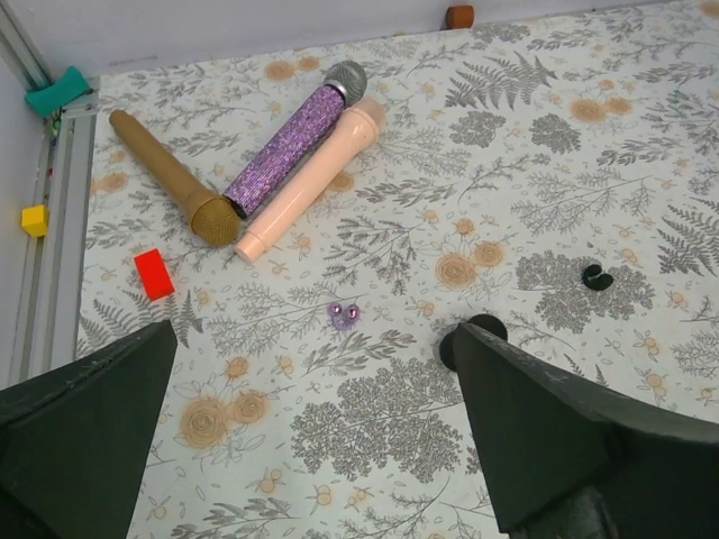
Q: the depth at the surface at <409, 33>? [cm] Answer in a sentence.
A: That's 68.1 cm.
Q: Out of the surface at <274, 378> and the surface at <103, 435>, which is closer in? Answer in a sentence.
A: It looks like the surface at <103, 435> is nearer.
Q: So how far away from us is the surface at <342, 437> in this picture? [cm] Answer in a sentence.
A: Its depth is about 41.2 cm.
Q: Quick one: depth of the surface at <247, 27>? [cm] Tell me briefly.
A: Close to 62.2 cm.
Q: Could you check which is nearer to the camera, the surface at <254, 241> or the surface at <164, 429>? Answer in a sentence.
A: The surface at <164, 429> is nearer.
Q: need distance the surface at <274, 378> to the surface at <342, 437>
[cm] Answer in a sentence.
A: I'd say 7.9 cm.
